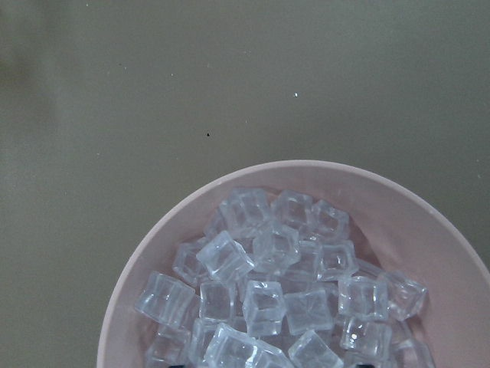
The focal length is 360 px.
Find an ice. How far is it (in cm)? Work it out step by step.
Pixel: (363, 295)
Endpoints: (339, 298), (387, 298)
Size in pixels = 387 − 339 = 48 px
Actual size ≈ 2.8 cm
Distance = focal length × actual size ÷ size in pixels = 360 × 2.8 ÷ 48 = 21.0 cm
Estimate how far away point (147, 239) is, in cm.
18.0
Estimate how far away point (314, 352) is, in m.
0.197
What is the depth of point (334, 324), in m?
0.210
